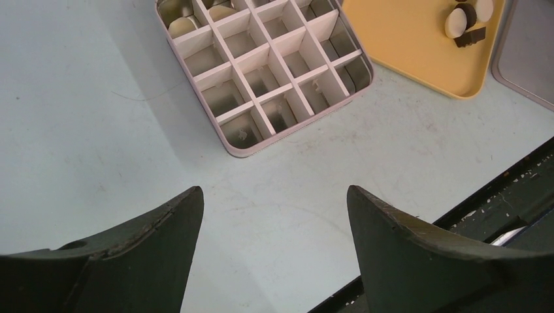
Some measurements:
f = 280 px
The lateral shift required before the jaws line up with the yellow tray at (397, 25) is 16.7 centimetres to the right.
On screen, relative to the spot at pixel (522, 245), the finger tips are higher.
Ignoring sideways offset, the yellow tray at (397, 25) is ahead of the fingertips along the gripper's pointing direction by 30.2 centimetres.
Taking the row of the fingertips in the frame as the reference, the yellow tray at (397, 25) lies above it.
